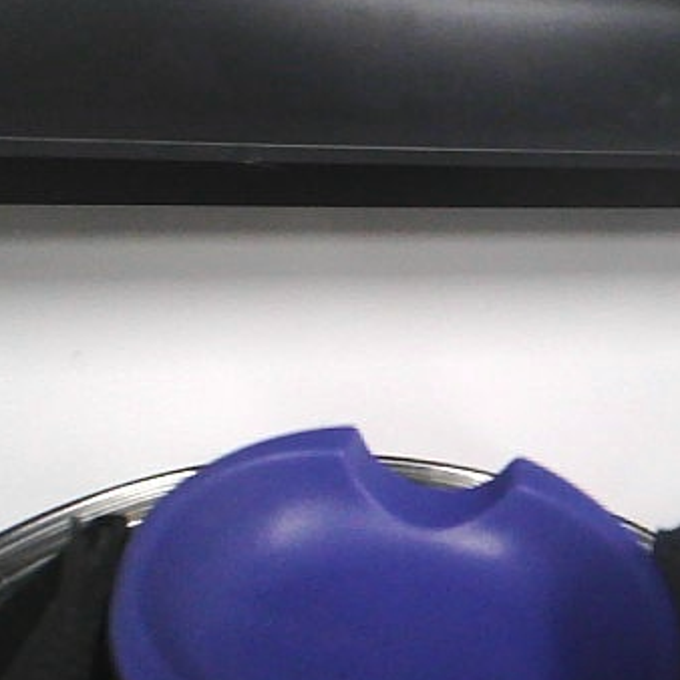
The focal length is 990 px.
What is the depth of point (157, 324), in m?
0.40
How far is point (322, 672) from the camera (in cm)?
9.9
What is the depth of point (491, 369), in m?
0.45
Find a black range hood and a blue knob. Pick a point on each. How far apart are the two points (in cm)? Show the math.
Black range hood: pixel (556, 37), depth ~ 38.0 cm
Blue knob: pixel (369, 650), depth ~ 10.1 cm
Offset in the image plane ~ 15.2 cm
Depth offset = 38.0 - 10.1 = 27.9 cm
Distance = sqrt(offset in the image plane**2 + depth offset**2) = sqrt(15.2**2 + 27.9**2) = 31.8 cm
